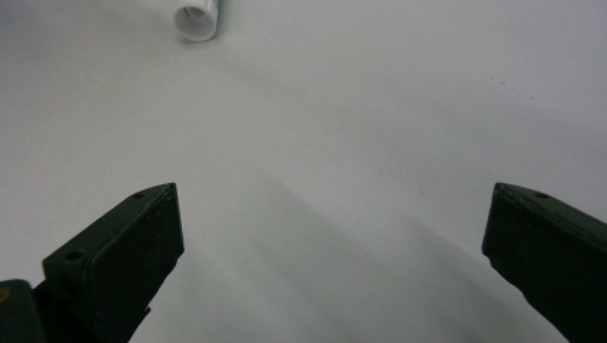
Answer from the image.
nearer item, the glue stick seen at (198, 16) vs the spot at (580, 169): the spot at (580, 169)
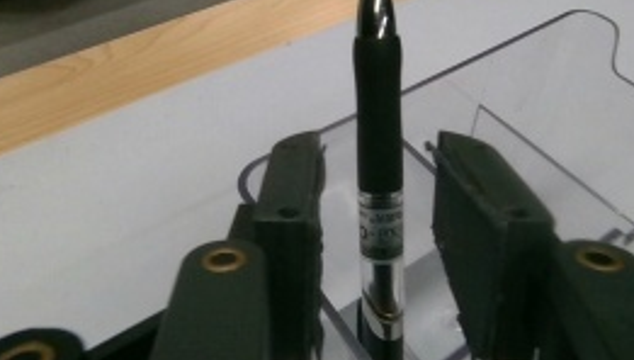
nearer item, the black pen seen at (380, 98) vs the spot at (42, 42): the black pen seen at (380, 98)
